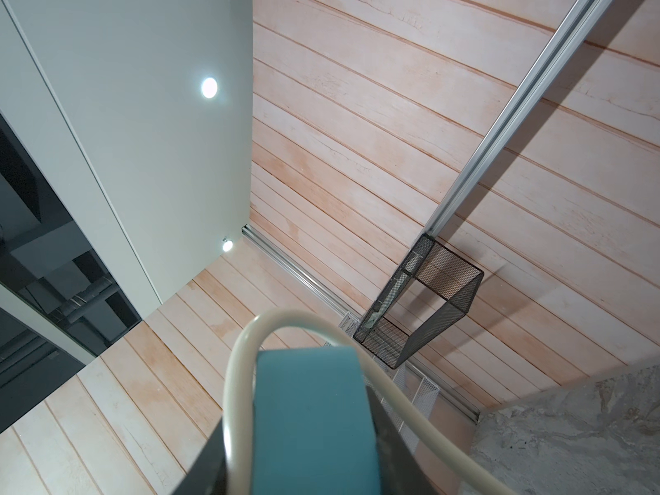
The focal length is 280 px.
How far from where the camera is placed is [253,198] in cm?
102.2

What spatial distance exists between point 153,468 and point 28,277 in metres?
1.885

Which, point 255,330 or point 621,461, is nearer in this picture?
point 255,330

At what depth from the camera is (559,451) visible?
0.529 metres

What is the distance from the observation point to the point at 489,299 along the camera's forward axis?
2.135 feet

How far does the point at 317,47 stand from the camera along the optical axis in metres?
0.573

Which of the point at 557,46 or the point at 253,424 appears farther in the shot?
the point at 557,46

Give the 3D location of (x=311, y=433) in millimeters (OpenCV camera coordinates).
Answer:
(-5, 44, 70)

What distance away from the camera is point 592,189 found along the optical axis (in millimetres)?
444

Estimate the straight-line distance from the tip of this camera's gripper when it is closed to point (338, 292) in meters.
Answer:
0.903

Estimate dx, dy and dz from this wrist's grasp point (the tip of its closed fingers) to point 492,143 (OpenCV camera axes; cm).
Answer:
(25.7, -20.0, 35.5)

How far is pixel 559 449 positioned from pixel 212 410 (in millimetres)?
762

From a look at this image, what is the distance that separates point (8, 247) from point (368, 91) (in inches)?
90.86

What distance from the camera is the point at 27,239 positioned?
5.258 ft

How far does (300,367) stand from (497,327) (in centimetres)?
72.8

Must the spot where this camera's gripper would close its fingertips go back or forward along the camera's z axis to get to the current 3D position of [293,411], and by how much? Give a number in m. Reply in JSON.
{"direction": "back", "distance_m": 0.023}

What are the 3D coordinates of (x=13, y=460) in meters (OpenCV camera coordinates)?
(-0.734, 0.462, 0.584)

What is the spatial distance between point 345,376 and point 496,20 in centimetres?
51.5

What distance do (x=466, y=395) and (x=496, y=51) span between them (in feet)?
2.703

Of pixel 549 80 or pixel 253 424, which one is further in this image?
pixel 549 80

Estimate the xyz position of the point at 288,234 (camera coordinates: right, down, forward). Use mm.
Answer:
(-155, -45, 992)

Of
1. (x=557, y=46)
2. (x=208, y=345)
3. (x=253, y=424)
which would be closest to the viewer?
(x=253, y=424)

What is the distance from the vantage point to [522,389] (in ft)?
2.365

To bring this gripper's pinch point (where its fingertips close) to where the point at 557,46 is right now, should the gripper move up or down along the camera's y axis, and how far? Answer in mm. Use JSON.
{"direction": "up", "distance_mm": 274}

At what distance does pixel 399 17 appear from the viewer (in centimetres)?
46.8

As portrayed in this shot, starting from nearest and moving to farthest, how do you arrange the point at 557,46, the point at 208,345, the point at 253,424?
1. the point at 253,424
2. the point at 557,46
3. the point at 208,345

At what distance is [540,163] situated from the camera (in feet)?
1.524
